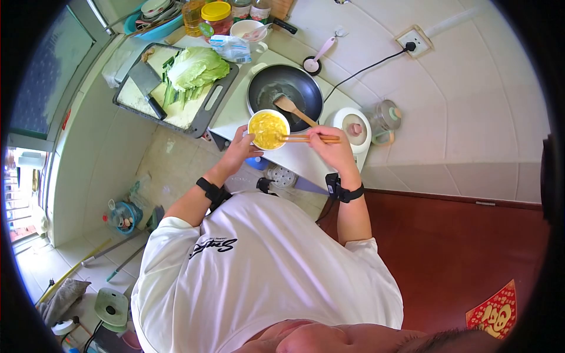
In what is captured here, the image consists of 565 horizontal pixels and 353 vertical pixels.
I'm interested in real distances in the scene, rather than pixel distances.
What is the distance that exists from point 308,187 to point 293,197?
5.64 inches

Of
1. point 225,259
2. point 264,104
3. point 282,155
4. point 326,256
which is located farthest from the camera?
point 282,155

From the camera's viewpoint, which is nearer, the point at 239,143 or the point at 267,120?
the point at 239,143

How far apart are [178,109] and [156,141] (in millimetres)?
944

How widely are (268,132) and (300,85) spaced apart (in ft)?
0.939

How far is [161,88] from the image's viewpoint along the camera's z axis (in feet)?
1.447

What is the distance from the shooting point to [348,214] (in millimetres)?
413

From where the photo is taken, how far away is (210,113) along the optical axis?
0.482m

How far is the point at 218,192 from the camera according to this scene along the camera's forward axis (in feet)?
1.441

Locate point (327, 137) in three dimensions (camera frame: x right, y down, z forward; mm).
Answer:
(106, -93, 378)

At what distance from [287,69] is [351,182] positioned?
507mm

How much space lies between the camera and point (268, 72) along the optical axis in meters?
0.642

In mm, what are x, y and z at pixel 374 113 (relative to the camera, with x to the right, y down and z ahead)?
(404, -280, 656)

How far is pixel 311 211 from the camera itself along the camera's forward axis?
1.459 meters

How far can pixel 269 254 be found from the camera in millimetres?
257

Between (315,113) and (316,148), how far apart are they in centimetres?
34.2

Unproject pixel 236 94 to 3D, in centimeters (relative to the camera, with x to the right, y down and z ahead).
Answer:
(-17.1, -33.9, 64.7)

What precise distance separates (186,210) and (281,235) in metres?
0.220

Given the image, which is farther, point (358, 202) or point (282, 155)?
point (282, 155)

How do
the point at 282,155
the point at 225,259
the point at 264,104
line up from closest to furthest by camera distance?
1. the point at 225,259
2. the point at 264,104
3. the point at 282,155

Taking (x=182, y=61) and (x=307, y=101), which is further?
(x=307, y=101)

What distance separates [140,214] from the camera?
108.4cm

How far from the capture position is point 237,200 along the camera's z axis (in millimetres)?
404
